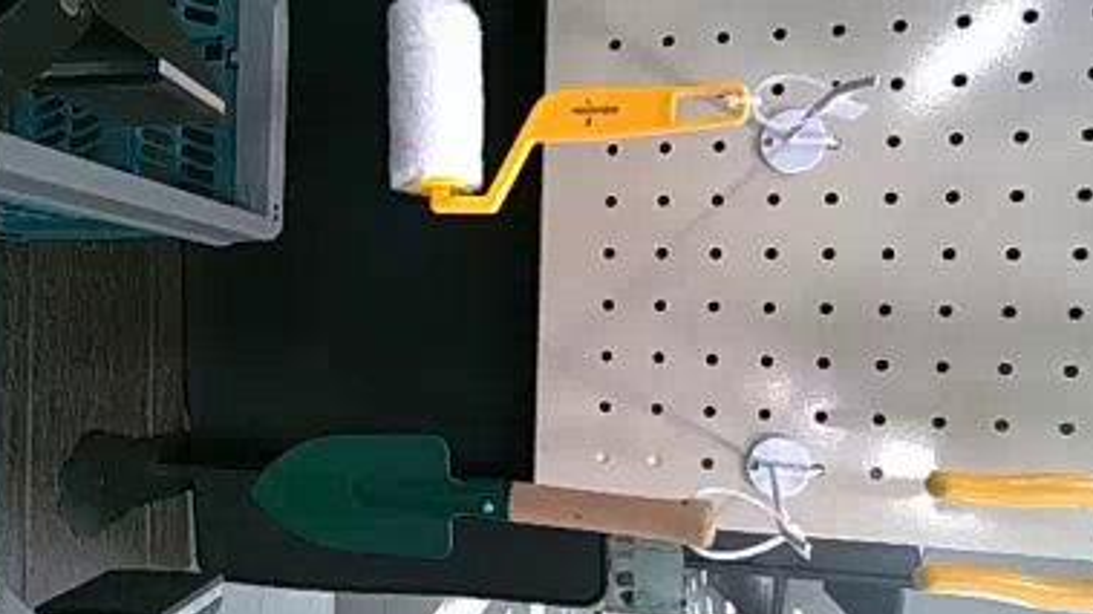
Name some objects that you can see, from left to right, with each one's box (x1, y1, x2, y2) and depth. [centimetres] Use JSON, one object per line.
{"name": "green garden trowel", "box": [254, 435, 715, 559], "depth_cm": 29.1}
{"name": "yellow paint roller", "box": [389, 0, 753, 213], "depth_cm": 26.6}
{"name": "yellow handled tool", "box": [418, 84, 753, 213], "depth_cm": 27.4}
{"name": "white round hook", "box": [747, 438, 822, 499], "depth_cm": 33.4}
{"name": "white round hook", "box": [758, 110, 833, 176], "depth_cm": 32.5}

